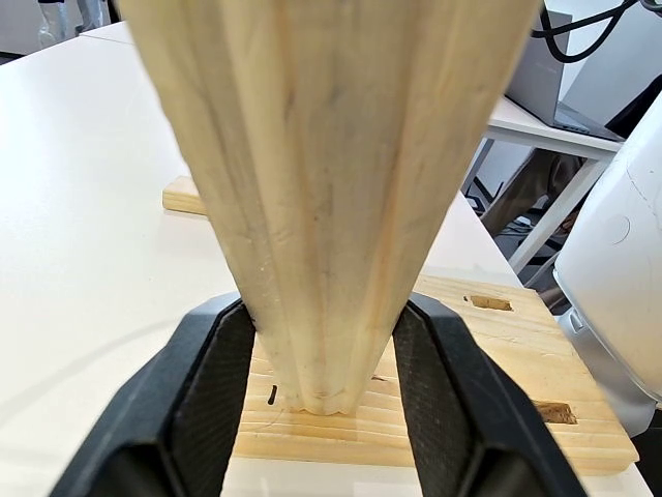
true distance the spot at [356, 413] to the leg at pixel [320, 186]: 11.8 centimetres
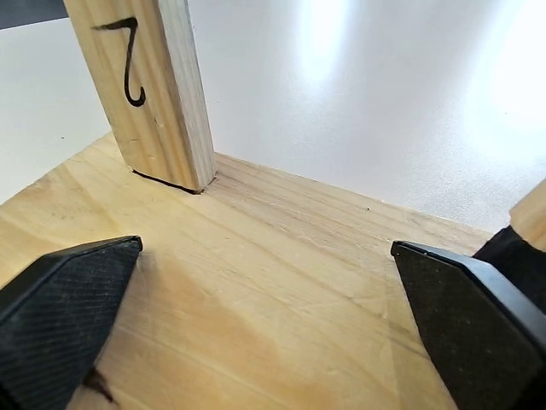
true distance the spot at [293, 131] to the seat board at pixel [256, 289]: 12.4 centimetres
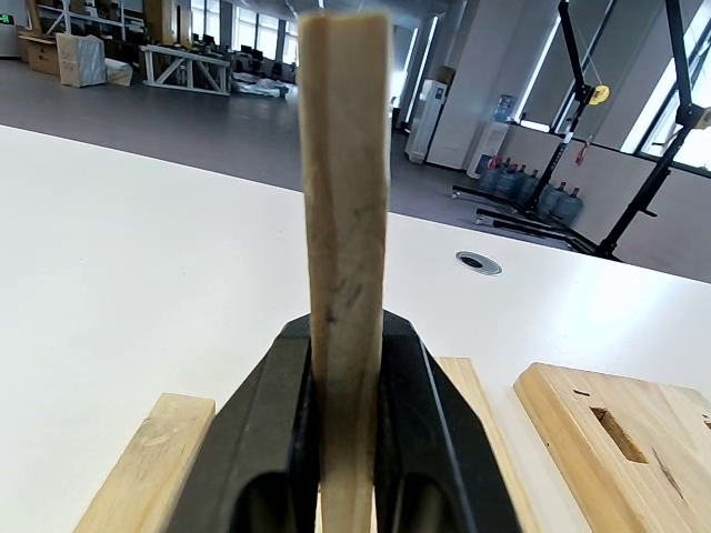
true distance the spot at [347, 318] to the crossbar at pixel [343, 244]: 1.3 centimetres
